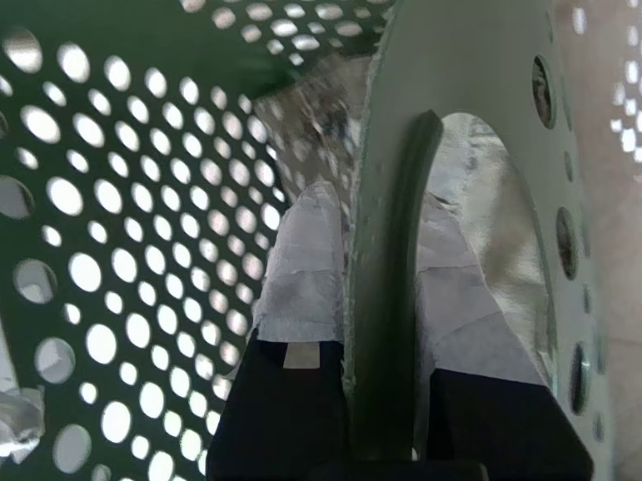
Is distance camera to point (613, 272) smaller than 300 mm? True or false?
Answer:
false
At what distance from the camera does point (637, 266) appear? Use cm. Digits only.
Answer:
41.8
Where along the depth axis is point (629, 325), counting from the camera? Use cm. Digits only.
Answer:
44.1
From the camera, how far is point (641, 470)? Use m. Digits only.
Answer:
0.478
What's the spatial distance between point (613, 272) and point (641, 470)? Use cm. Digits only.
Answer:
19.1
